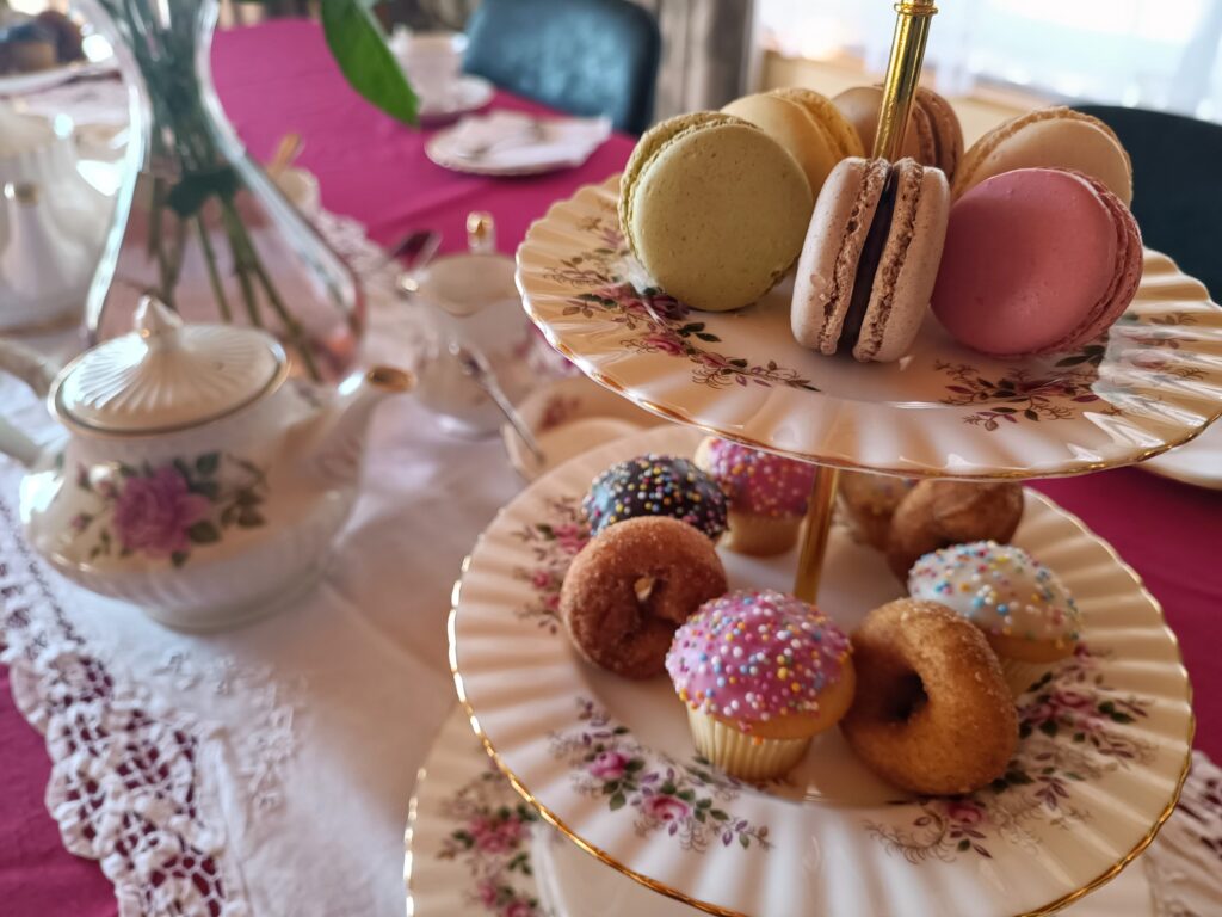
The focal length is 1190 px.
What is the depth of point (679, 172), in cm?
26.3
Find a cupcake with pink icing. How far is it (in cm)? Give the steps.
Location: (759, 678)
Endpoints: (745, 779), (776, 594)
Apparent span = √((776 - 745)² + (779 - 594)²) = 188 px
Physical span ≈ 4.7 cm
Distance = focal length × physical span / apparent span = 1190 × 4.7 / 188 = 29.8 cm
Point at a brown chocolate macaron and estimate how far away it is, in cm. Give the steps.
Location: (871, 258)
Endpoints: (840, 351), (903, 160)
Apparent span = √((903 - 840)² + (351 - 160)²) = 201 px
Physical span ≈ 4.2 cm
Distance = focal length × physical span / apparent span = 1190 × 4.2 / 201 = 24.9 cm
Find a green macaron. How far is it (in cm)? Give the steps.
Location: (713, 209)
Endpoints: (664, 121), (761, 295)
Apparent span = √((761 - 664)² + (295 - 121)²) = 199 px
Physical span ≈ 4.4 cm
Distance = focal length × physical span / apparent span = 1190 × 4.4 / 199 = 26.3 cm
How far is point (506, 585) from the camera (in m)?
0.347
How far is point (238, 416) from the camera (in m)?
0.373
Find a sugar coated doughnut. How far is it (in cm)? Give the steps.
Location: (929, 700)
Endpoints: (887, 604), (968, 791)
Apparent span = √((968 - 887)² + (791 - 604)²) = 204 px
Physical span ≈ 5.0 cm
Distance = focal length × physical span / apparent span = 1190 × 5.0 / 204 = 29.2 cm
